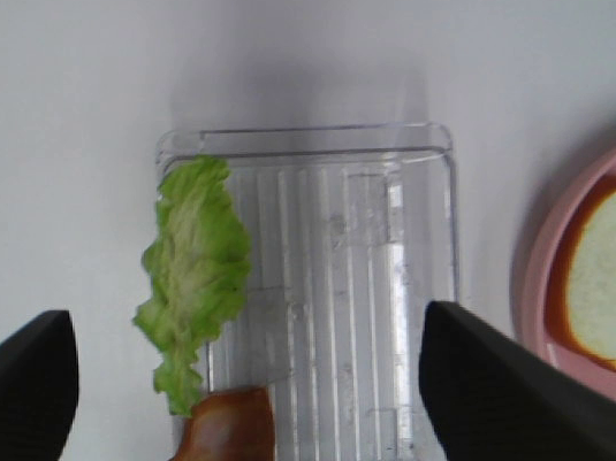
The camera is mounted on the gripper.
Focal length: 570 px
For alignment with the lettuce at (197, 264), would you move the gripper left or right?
Left
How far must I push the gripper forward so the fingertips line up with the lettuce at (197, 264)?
Approximately 5.6 inches
